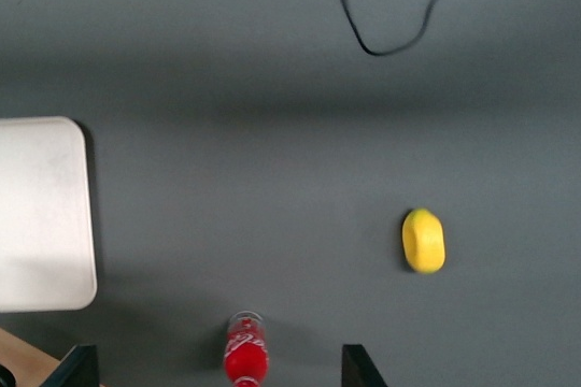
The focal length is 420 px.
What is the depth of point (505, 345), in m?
0.598
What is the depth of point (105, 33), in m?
0.556
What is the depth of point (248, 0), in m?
0.550
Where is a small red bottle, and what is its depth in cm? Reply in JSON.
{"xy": [244, 353], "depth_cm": 47.1}
